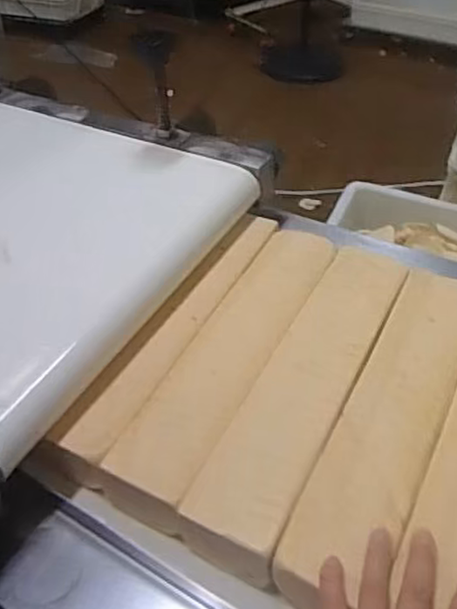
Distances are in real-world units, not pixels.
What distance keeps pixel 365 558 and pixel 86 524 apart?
222mm

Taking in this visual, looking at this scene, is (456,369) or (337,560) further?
(456,369)

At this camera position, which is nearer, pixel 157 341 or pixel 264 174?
pixel 157 341

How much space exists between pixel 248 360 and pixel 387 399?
12.6 cm

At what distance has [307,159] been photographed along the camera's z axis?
2.580 metres

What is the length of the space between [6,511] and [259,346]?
260mm

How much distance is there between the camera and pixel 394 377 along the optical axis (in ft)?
2.029

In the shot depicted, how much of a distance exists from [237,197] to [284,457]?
13.39 inches

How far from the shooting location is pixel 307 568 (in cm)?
50.0

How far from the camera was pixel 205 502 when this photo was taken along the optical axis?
0.537 metres

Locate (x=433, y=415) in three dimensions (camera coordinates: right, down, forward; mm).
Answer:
(170, 88, 591)

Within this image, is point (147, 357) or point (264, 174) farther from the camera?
point (264, 174)

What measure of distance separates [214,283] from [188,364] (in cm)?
11.2

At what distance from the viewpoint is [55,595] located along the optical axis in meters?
0.534

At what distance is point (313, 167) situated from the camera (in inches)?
101.85

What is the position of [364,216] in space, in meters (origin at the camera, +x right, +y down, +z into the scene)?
(0.253, -0.171, 1.253)

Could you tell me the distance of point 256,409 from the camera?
23.44 inches

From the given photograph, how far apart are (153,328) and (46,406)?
0.447ft

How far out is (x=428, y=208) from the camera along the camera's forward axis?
1.237m

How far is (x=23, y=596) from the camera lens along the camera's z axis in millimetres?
529

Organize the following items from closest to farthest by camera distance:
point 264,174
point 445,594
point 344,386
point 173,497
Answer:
point 445,594 → point 173,497 → point 344,386 → point 264,174

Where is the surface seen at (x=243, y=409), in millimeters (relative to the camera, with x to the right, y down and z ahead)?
(11, 86, 597)

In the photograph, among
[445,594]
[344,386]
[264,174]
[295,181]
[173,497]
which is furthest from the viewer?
[295,181]
